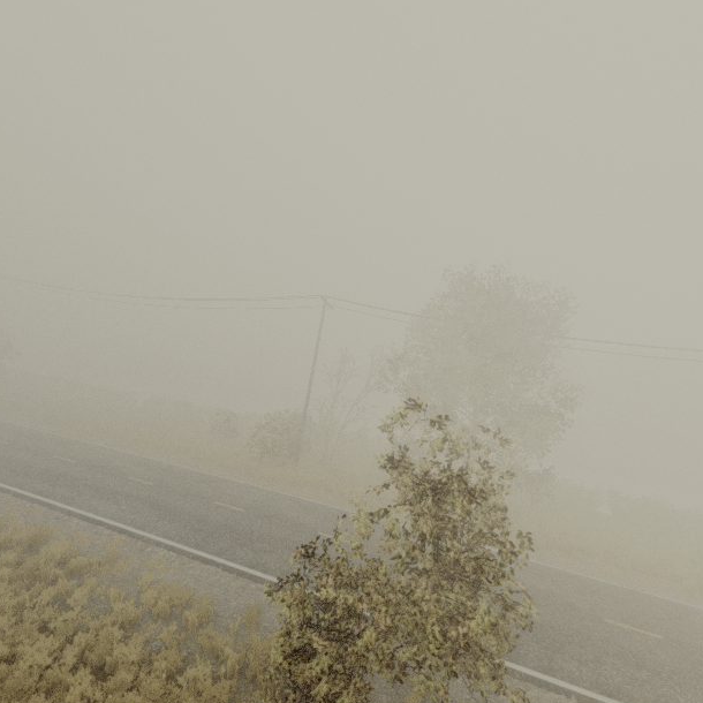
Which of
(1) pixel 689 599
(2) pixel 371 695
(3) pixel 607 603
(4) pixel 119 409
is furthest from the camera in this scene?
(4) pixel 119 409

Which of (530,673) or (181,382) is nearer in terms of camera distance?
(530,673)

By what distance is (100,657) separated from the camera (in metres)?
7.93

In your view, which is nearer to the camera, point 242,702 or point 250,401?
point 242,702

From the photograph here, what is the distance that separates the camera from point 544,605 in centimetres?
1196

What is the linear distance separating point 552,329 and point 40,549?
24359 millimetres

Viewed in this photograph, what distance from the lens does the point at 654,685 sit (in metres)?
9.14

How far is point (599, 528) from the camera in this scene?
21780 mm

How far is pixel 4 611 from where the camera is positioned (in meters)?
8.27

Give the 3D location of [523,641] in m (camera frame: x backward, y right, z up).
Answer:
(-10.11, 4.73, -7.94)

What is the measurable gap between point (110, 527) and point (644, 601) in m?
19.5

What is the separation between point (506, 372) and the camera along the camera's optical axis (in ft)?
66.3

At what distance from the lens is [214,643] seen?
27.7ft

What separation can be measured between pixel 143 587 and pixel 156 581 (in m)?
0.59

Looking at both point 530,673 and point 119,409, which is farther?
point 119,409

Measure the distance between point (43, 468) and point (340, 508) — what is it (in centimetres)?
1415

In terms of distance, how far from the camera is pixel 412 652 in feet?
21.1

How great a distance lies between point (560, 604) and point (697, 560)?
12.8 metres

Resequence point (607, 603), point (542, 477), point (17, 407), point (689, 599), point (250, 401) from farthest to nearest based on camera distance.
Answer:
point (250, 401), point (17, 407), point (542, 477), point (689, 599), point (607, 603)
